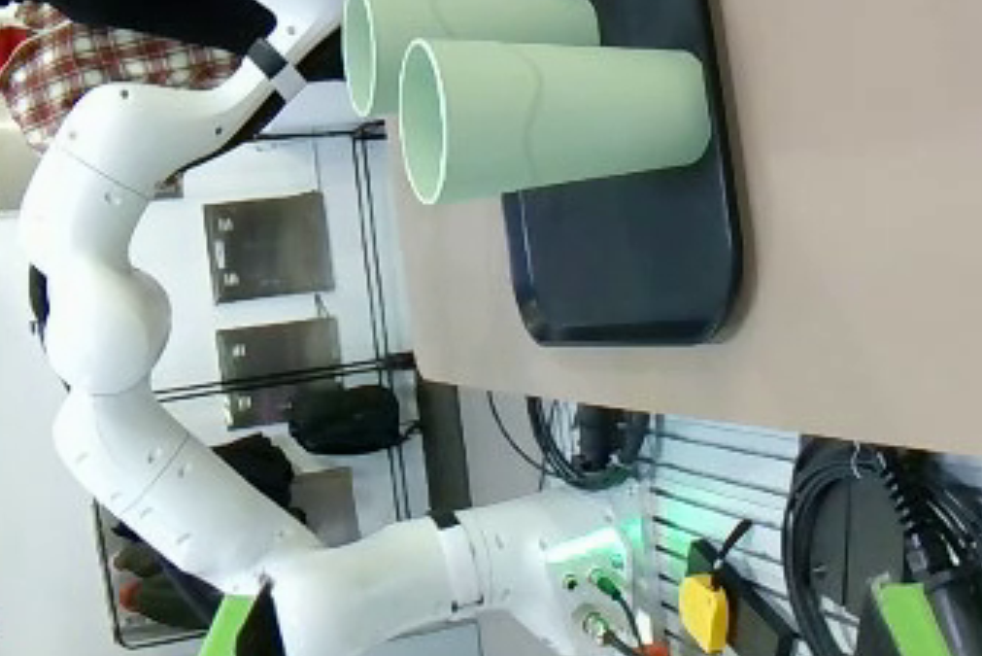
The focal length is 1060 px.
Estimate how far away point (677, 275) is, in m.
0.64
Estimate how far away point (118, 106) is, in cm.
88.3
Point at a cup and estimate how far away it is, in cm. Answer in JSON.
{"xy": [502, 115], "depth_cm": 51.3}
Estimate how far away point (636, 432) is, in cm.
103.5
